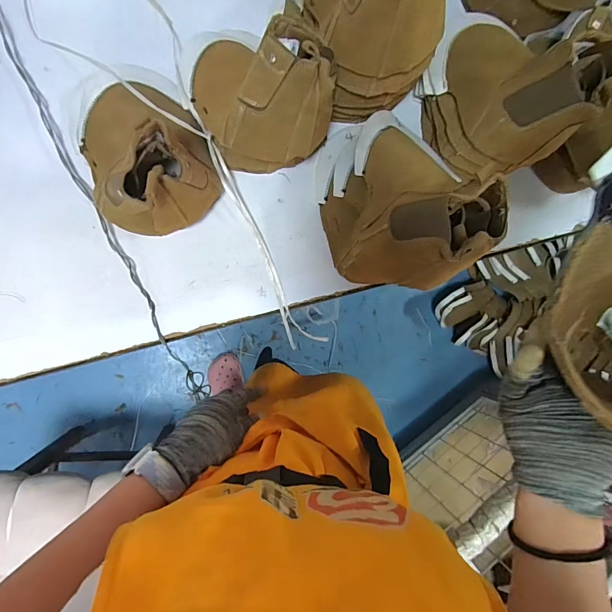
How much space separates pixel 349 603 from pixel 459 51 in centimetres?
67.4

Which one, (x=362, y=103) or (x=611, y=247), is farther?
(x=362, y=103)

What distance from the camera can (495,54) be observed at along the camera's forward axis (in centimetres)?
51.9

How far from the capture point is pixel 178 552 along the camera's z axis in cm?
22.5

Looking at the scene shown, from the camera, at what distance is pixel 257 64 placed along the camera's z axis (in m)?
0.418

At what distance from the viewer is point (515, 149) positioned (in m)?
0.503

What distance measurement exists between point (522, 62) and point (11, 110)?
0.713 m

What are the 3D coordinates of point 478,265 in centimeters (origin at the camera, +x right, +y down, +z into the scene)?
(67.1, -15.6, 143.3)

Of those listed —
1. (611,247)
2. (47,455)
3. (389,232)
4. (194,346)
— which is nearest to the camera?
(611,247)

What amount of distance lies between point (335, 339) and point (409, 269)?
0.975m

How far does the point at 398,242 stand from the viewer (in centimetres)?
44.4

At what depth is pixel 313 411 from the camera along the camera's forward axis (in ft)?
1.704

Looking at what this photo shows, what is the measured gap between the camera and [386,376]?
146.4 centimetres

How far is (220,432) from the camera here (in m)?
0.425

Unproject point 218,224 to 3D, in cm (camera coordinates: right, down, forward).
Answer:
(-13.6, -12.6, 57.5)

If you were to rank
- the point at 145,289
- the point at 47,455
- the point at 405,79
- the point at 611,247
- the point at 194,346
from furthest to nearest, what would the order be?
the point at 194,346 → the point at 47,455 → the point at 145,289 → the point at 405,79 → the point at 611,247

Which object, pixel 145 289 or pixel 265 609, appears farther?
pixel 145 289

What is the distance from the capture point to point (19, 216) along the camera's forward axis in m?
0.535

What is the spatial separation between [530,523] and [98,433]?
135.1 centimetres

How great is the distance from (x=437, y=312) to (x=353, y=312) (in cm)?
32.5

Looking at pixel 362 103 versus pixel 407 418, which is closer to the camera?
pixel 362 103

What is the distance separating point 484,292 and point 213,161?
47.85 inches

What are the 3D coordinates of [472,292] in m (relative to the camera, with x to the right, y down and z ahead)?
(0.651, -0.053, 1.444)
